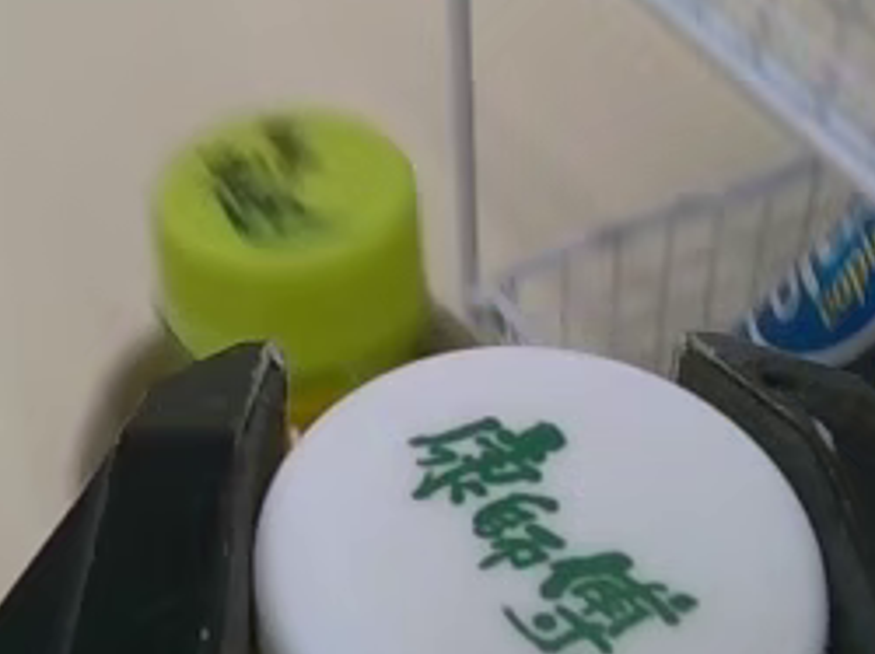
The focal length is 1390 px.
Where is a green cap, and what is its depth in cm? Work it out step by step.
Position in the image: (285, 229)
Opposite edges: (157, 260), (418, 234)
Size in the image = √((418 − 157)² + (260 − 234)²) = 262 px
Real size ≈ 2.9 cm
Depth = focal length × real size / size in the image = 1390 × 2.9 / 262 = 15.4 cm
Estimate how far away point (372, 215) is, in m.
0.149
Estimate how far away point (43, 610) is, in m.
0.069
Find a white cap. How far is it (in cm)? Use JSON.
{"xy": [544, 589], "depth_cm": 7.2}
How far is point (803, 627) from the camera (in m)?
0.070
